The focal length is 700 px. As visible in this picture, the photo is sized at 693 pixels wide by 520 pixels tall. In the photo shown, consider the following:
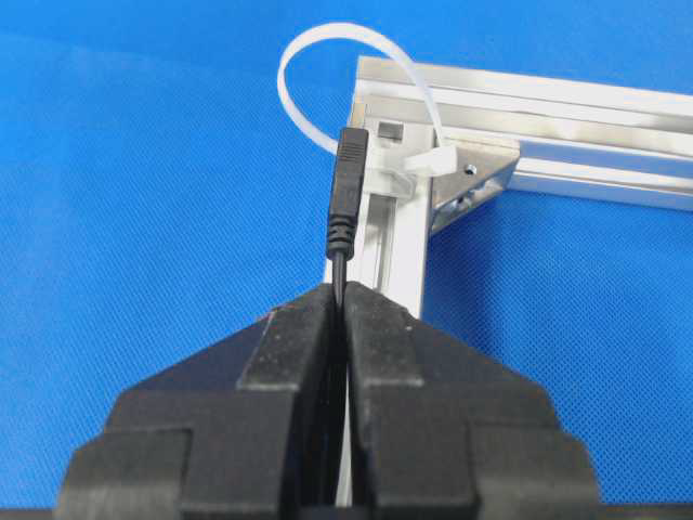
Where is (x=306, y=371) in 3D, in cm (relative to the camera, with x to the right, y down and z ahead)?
(-0.5, 1.5, 10.6)

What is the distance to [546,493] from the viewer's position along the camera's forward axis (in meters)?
0.077

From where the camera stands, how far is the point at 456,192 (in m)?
0.220

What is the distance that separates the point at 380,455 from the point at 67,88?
0.765 feet

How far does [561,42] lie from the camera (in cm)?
28.6

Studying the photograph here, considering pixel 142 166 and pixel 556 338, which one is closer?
pixel 556 338

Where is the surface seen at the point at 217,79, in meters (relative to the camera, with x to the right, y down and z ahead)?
(-0.048, -0.073, 0.269)

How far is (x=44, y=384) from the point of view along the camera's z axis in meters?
0.210

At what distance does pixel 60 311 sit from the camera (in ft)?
0.726

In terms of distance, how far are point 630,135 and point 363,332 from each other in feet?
0.490

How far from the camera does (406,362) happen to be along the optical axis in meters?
0.105

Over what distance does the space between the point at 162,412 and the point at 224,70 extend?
20.8 cm

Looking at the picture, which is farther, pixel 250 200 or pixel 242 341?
pixel 250 200

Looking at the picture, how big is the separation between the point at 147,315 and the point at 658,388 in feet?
0.526

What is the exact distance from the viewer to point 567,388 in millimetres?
215

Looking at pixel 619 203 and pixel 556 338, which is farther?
pixel 619 203

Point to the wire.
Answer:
(347, 184)

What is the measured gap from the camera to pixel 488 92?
0.765ft
